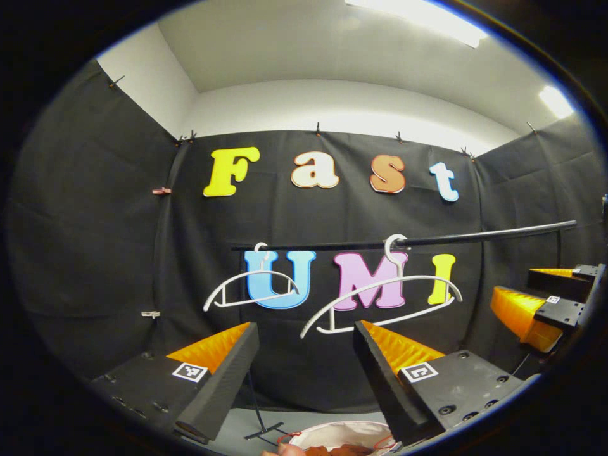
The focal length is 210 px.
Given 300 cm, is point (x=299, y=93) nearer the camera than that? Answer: Yep
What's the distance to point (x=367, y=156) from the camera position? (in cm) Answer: 109.0
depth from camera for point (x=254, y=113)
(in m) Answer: 1.416
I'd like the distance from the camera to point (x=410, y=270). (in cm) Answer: 85.3
